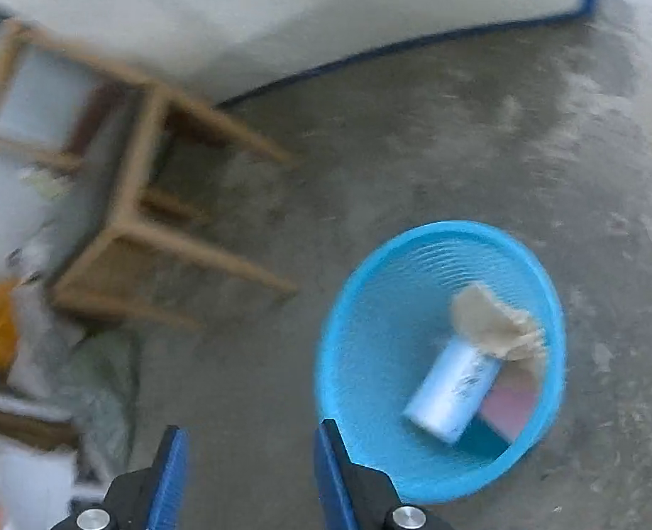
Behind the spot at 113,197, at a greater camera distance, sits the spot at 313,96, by 44.1cm.
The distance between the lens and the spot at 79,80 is 137.2cm.
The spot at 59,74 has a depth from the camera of 131.5cm.
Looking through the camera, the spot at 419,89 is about 78.9cm away.
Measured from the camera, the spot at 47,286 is 77.4cm away.
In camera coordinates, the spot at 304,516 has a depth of 61.8cm.
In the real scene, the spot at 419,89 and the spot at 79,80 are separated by 129.4cm, point to point.
